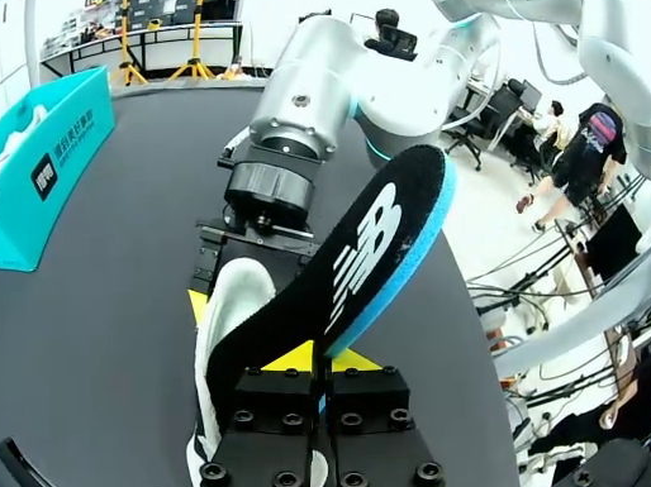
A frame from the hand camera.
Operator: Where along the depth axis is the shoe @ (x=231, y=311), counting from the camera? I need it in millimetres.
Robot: 223 millimetres, roughly.
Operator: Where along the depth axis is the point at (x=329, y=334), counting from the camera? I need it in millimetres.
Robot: 98 millimetres, roughly.
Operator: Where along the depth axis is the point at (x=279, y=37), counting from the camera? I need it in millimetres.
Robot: 2167 millimetres, roughly.
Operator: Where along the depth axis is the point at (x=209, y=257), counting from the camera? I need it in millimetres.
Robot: 239 millimetres, roughly.
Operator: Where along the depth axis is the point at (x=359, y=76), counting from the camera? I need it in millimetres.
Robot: 256 millimetres, roughly.
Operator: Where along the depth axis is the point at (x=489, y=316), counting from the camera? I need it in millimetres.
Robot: 923 millimetres, roughly.
